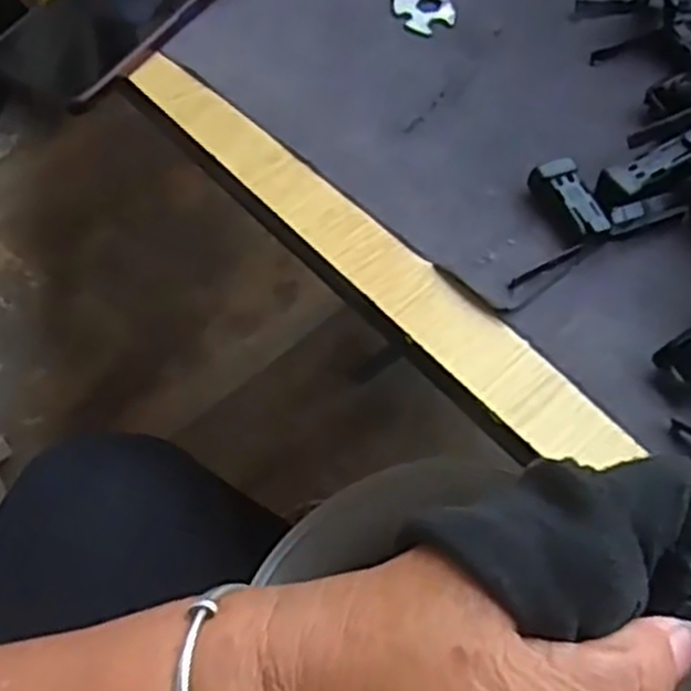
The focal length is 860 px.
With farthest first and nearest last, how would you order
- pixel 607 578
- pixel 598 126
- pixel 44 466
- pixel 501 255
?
pixel 44 466, pixel 598 126, pixel 501 255, pixel 607 578

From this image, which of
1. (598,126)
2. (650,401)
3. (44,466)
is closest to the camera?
(650,401)

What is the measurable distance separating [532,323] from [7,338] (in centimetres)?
48.2

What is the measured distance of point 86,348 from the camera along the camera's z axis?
29.82 inches

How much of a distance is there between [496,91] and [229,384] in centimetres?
54.9

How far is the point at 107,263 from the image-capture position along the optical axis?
2.342 ft

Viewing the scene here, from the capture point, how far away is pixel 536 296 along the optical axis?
0.357 metres

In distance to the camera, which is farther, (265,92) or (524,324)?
(265,92)

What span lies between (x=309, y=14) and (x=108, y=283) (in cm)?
33.2

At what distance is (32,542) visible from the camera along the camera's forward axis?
0.447 metres

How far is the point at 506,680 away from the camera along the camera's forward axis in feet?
0.647

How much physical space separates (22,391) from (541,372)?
0.523m

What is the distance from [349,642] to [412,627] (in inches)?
0.68

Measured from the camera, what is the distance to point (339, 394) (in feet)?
2.986

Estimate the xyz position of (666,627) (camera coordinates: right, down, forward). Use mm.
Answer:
(81, 71, 215)

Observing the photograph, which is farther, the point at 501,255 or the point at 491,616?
the point at 501,255

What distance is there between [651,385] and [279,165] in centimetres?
20.2

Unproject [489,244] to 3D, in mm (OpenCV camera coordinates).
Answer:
(63, -44, 375)

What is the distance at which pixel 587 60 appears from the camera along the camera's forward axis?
0.432 meters

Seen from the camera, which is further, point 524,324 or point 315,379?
point 315,379

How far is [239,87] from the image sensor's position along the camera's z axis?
0.454 m

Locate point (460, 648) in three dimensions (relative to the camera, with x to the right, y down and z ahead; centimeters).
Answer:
(2.7, 7.1, 20.1)

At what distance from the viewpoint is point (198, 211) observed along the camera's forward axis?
0.739 m
